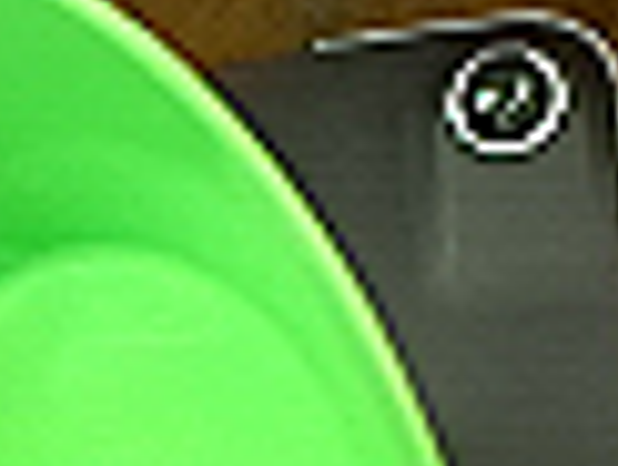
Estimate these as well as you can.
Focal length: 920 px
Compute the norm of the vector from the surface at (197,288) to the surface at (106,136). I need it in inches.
Estimated: 1.3 in.
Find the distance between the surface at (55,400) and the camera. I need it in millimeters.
Depth: 172 mm.
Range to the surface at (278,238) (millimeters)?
Roughly 126 mm from the viewpoint.
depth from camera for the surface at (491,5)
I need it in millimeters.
I'd estimate 773 mm.
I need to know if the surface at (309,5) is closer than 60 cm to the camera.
no
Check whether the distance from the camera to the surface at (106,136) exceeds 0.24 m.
no
